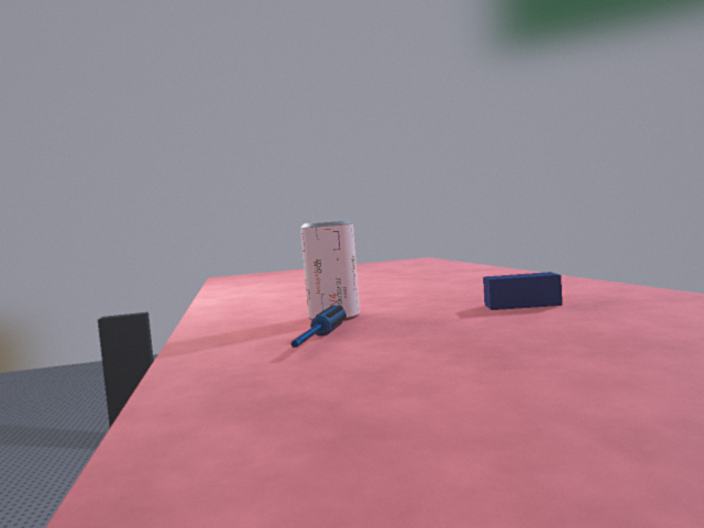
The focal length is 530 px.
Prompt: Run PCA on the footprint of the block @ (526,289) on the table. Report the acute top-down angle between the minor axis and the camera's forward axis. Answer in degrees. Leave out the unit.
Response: 3

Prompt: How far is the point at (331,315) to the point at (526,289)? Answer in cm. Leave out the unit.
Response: 24.3

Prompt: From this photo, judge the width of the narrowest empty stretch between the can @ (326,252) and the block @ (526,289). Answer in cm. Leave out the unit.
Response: 16.0

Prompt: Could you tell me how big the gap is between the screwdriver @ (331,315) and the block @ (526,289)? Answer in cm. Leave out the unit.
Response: 17.6

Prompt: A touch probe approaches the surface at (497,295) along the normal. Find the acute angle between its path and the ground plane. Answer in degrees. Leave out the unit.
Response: 0

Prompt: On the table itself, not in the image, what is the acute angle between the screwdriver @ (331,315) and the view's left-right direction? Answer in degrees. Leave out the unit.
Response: 76

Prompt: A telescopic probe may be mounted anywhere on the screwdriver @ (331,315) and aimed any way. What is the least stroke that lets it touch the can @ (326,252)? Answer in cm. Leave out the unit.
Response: 0.7

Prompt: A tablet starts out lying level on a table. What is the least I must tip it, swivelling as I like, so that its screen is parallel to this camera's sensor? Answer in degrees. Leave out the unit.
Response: 86

